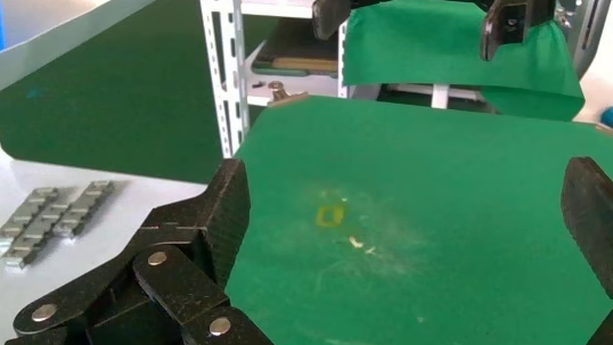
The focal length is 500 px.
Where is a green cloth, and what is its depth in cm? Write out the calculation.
Pixel: (413, 34)
Endpoints: (347, 31), (575, 76)
Span in pixels = √((575 − 347)² + (76 − 31)²) = 232 px
Actual span ≈ 63.5 cm
Depth = focal length × actual span ÷ span in pixels = 500 × 63.5 ÷ 232 = 136.9 cm
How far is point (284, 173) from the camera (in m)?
0.659
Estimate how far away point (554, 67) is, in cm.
134.2
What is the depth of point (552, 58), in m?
1.335
